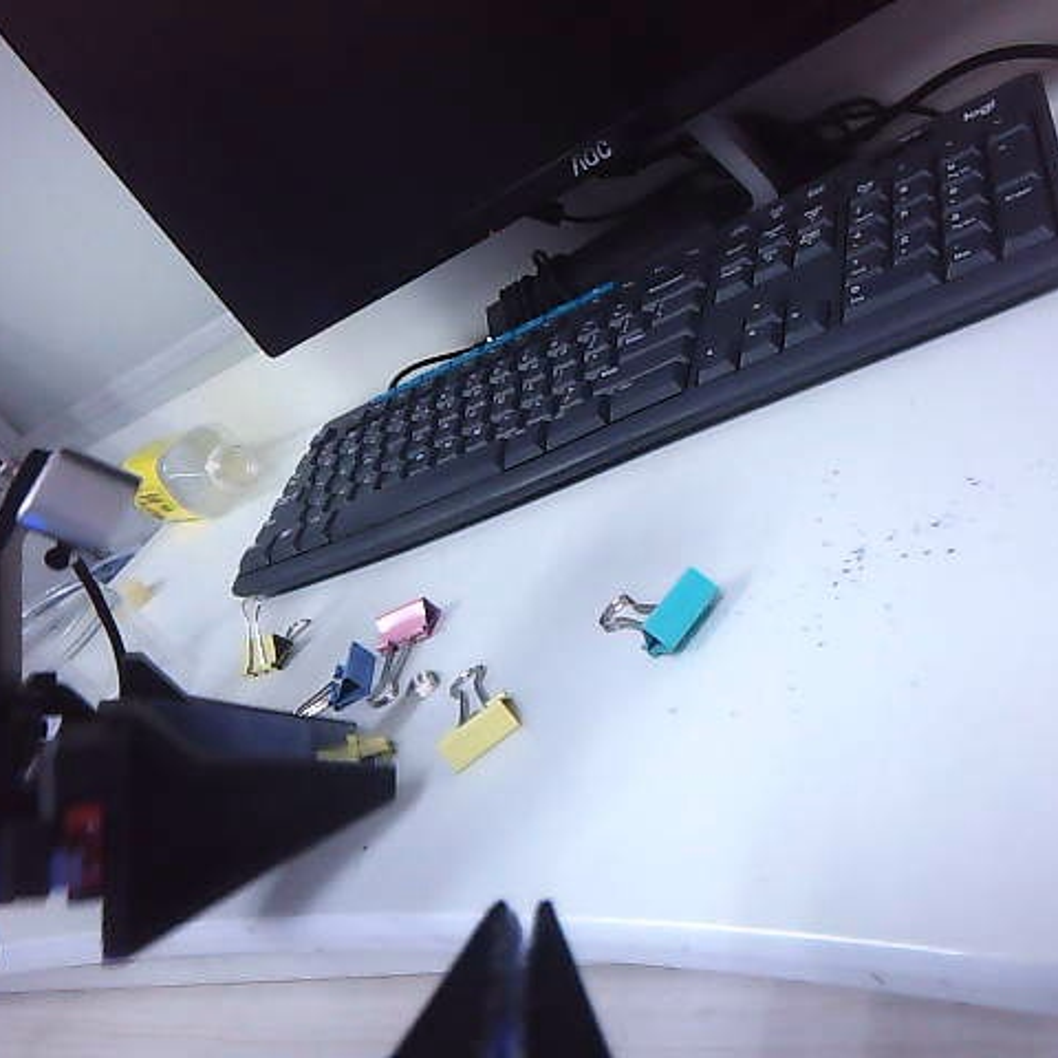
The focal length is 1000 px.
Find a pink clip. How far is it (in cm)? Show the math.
Position in the image: (413, 622)
Endpoints: (378, 638), (438, 610)
Size in the image = sqrt((438 - 378)^2 + (638 - 610)^2) = 66 px
Physical size ≈ 2.7 cm
Depth = focal length * physical size / size in the image = 1000 * 2.7 / 66 = 40.9 cm
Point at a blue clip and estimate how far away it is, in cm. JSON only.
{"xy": [666, 627], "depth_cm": 29.6}
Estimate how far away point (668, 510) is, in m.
0.373
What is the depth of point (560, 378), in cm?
46.8
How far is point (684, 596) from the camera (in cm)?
30.0
